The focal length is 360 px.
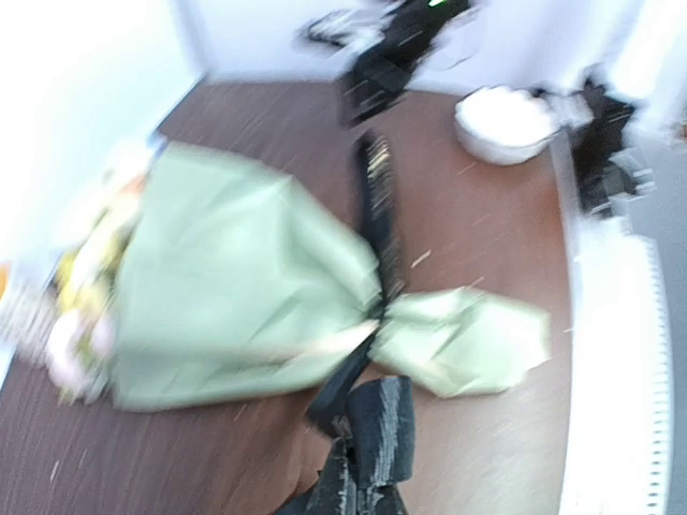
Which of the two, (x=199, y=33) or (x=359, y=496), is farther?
(x=199, y=33)

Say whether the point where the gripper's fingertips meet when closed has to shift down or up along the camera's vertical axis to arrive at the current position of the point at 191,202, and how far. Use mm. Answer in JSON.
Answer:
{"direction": "up", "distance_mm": 117}

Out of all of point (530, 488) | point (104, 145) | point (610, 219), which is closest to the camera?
point (530, 488)

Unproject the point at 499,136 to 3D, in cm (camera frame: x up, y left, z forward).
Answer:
(17.6, -19.6, 43.4)

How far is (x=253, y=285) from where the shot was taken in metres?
0.33

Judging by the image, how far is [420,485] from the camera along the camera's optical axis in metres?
0.27

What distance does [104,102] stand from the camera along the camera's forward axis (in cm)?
48.4

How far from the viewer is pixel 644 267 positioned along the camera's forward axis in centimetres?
35.6

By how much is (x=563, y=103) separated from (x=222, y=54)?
70.8cm

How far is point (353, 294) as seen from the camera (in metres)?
0.32

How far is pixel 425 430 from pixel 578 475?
6.27 inches

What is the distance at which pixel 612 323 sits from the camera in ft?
1.08

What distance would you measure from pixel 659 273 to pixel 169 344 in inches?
21.64

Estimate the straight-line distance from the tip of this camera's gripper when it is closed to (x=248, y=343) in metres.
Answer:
0.21

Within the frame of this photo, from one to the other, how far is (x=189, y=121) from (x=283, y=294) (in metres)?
0.45

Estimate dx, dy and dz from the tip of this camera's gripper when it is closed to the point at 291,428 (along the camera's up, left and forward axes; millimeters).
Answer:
(-95, 57, 215)

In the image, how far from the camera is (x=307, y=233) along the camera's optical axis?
33.2cm

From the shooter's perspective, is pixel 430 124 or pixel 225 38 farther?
pixel 225 38

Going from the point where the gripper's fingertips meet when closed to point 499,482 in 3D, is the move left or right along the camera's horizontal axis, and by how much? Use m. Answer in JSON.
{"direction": "right", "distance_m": 0.130}

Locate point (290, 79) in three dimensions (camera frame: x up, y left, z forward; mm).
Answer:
(364, 120, 627)

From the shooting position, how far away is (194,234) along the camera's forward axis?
31.6 centimetres

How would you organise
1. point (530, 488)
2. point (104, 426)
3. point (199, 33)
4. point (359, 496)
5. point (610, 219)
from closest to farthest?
point (359, 496)
point (530, 488)
point (104, 426)
point (610, 219)
point (199, 33)

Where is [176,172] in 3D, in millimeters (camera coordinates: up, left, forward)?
(99, 180, 332)

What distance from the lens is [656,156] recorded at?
1.516 feet

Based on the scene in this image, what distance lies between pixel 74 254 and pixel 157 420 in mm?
233

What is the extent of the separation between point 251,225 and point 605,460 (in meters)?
0.42

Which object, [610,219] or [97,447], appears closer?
[97,447]
